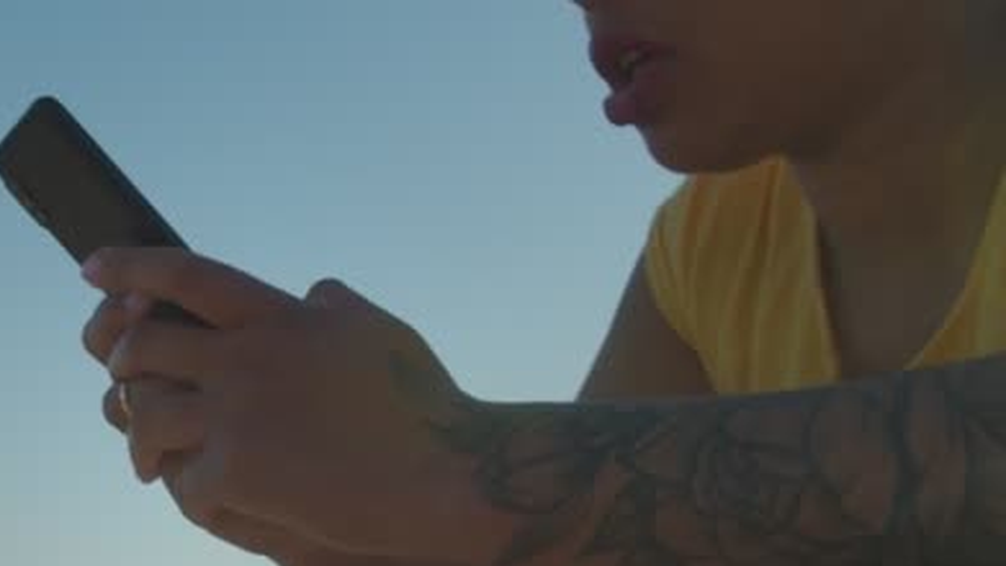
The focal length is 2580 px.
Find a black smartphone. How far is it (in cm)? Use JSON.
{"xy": [78, 189], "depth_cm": 95.3}
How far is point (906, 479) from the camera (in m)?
0.841
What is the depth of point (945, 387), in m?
0.856
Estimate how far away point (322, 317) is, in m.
0.894
